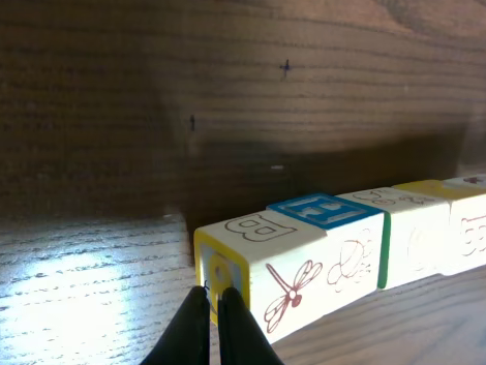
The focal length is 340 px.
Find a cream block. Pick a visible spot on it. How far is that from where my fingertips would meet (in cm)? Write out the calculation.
Where the fingertips would meet: at (211, 304), depth ≈ 9.5 cm
Cream block: at (417, 212), depth ≈ 12.0 cm
Ahead = object depth - fingertip depth = 12.0 - 9.5 = 2.5 cm
Right of the fingertips ≈ 7.4 cm
Down from the fingertips ≈ -2.4 cm
Total distance = √(ahead² + right² + down²) = √(2.5² + 7.4² + (-2.4)²) = 8.2 cm
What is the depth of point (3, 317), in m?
0.10
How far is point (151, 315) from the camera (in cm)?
12.3
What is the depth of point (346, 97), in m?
0.13
